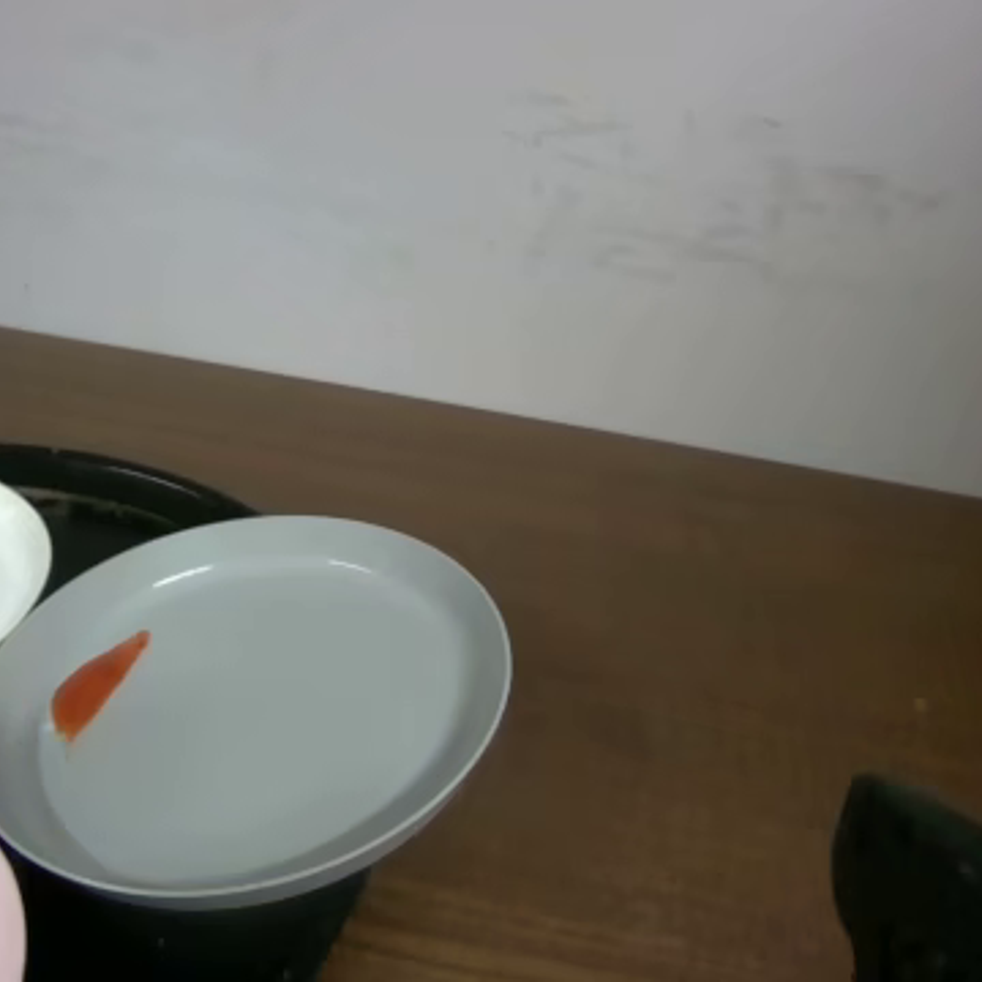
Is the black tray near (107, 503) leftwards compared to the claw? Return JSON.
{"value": true}
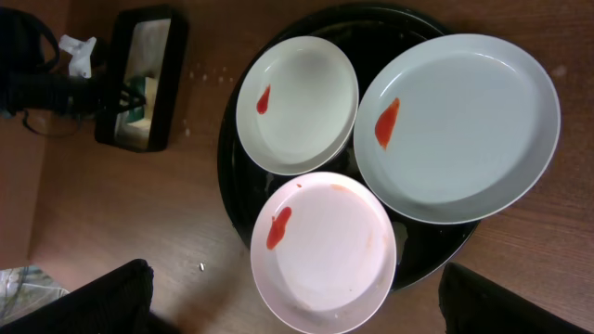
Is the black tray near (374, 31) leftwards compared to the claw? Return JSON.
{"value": false}
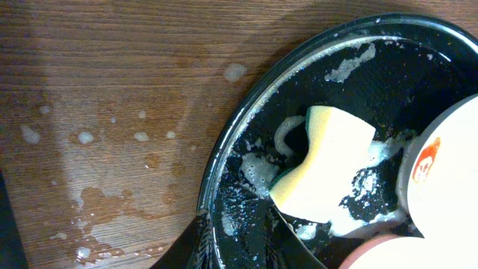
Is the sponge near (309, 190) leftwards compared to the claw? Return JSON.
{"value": false}
